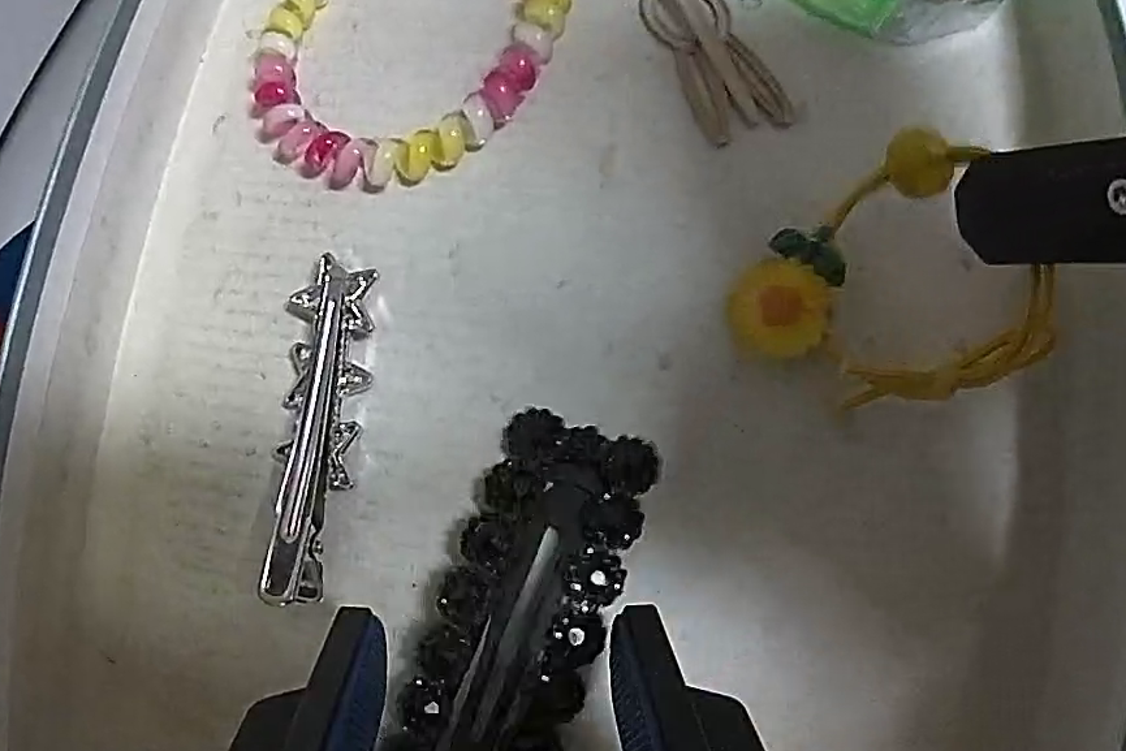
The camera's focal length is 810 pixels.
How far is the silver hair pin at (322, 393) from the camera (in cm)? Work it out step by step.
Physical span ≈ 6.5 cm
Edges: (302, 600), (336, 259)
Apparent span = √((336 − 302)² + (600 − 259)²) = 343 px
Distance from the camera = focal length × physical span / apparent span = 810 × 6.5 / 343 = 15.3 cm
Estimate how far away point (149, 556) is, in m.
0.15
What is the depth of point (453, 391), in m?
0.15
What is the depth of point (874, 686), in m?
0.14
